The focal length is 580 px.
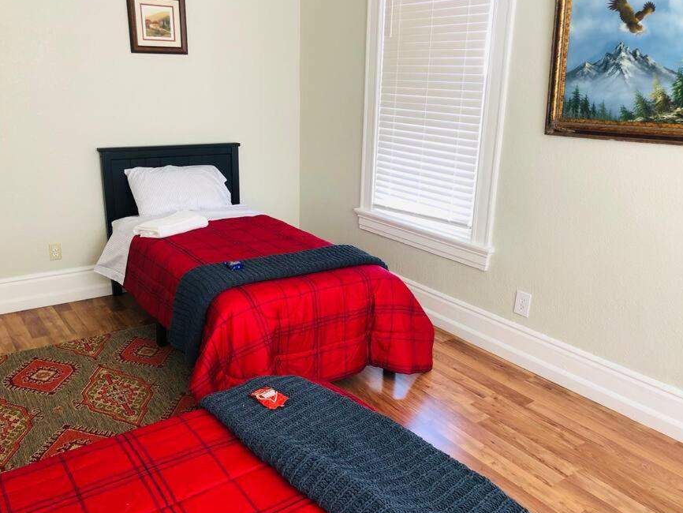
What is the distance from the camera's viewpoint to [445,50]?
3.21m

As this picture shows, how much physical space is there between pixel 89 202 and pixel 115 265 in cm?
53

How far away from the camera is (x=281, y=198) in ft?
15.0

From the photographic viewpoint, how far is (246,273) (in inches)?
102

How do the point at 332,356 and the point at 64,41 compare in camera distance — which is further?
the point at 64,41

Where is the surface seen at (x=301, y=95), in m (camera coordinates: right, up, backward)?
(-0.30, 1.23, -4.44)

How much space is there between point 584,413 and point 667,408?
1.12 feet

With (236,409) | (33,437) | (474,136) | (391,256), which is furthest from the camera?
(391,256)

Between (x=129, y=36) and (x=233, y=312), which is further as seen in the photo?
(x=129, y=36)

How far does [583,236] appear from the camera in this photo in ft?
8.94

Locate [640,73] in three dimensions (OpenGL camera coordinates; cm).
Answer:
(123, 75, -238)

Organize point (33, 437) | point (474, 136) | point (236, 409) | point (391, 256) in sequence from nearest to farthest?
1. point (236, 409)
2. point (33, 437)
3. point (474, 136)
4. point (391, 256)

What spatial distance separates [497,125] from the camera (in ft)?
9.78

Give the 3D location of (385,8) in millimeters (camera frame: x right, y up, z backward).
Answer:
(270, 1525, -3566)

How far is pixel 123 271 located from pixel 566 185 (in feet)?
8.15

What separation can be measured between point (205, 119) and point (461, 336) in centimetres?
229

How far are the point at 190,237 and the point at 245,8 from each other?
5.99 feet

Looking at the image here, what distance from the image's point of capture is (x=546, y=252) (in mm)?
2895

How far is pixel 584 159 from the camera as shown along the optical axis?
2668mm

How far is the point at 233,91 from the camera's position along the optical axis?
4.14 m

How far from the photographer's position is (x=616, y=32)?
2.42 metres

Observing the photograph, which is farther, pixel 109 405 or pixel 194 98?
pixel 194 98

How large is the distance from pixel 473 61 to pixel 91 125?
2331 mm
